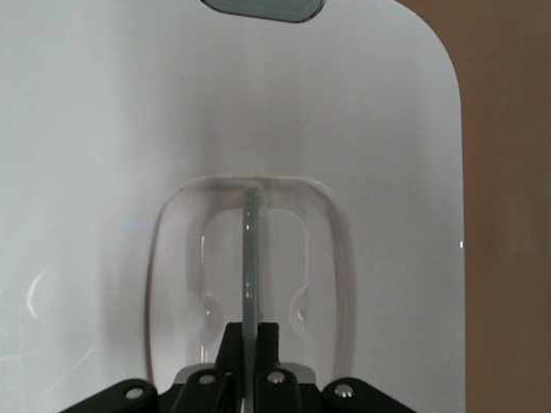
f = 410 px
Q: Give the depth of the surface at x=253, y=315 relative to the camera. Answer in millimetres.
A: 165
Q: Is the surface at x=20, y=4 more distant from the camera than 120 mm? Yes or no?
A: yes
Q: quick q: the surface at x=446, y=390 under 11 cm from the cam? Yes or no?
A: no
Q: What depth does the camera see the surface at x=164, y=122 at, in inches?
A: 7.4
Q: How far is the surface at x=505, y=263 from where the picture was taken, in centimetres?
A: 46.4
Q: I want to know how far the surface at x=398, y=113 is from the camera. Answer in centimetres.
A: 21.0
